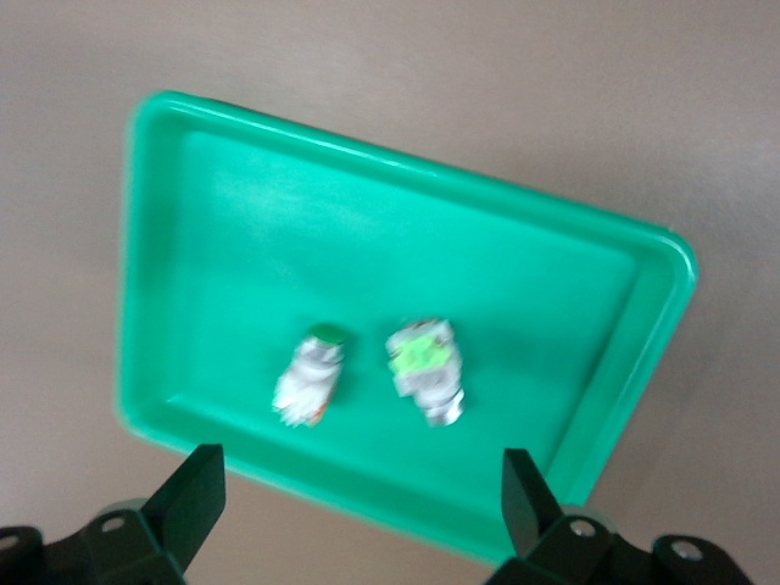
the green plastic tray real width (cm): 33.7
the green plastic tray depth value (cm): 28.9
